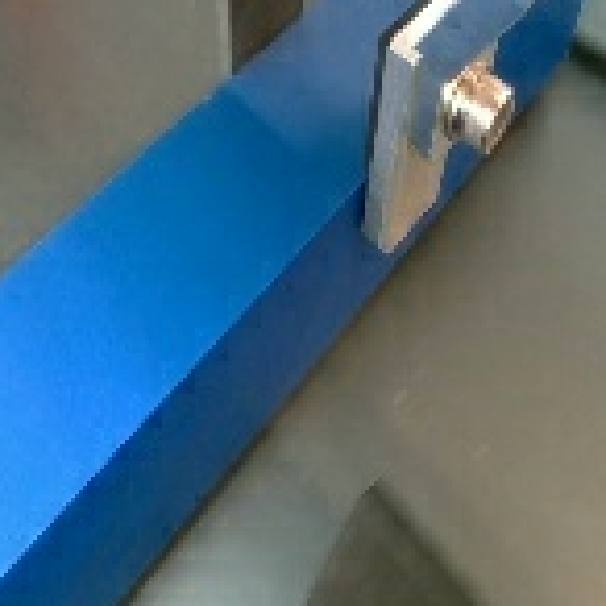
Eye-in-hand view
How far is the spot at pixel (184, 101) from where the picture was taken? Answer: 20.3 cm
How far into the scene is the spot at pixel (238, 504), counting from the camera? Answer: 14.5 cm
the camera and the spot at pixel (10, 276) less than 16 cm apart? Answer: yes
